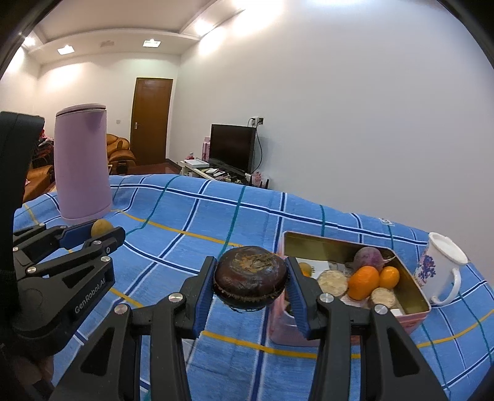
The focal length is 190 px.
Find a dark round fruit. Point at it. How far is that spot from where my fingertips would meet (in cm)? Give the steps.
Where the fingertips would meet: at (250, 264), depth ≈ 12.9 cm
Dark round fruit: at (250, 277), depth ≈ 9.2 cm
Forward = object depth - fingertip depth = 9.2 - 12.9 = -3.7 cm
Right of the fingertips ≈ 0.0 cm
Down from the fingertips ≈ -0.4 cm
Total distance = √(forward² + right² + down²) = √((-3.7)² + 0.0² + (-0.4)²) = 3.7 cm
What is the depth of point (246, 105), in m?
1.78
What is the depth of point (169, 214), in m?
0.32
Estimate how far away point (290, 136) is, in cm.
145.3
